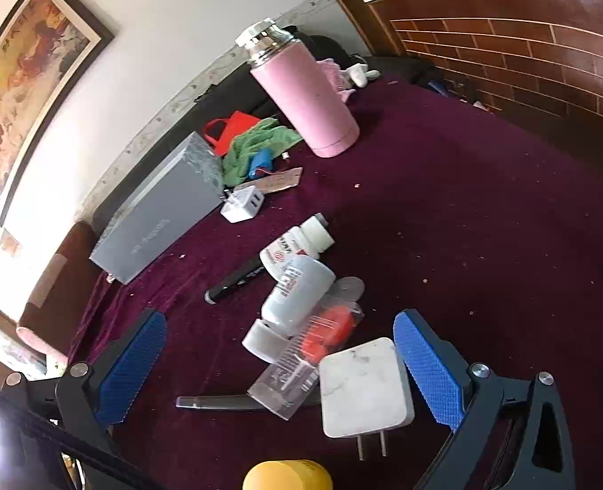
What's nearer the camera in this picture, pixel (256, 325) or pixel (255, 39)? Pixel (256, 325)
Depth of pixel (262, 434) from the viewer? About 15.2 cm
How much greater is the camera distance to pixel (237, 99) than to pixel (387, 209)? About 97.1 cm
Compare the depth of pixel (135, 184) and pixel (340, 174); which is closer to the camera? Pixel (340, 174)
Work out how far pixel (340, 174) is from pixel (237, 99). About 115.8 cm
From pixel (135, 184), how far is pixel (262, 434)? About 154.1 cm
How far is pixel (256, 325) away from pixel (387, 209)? About 13.4 cm
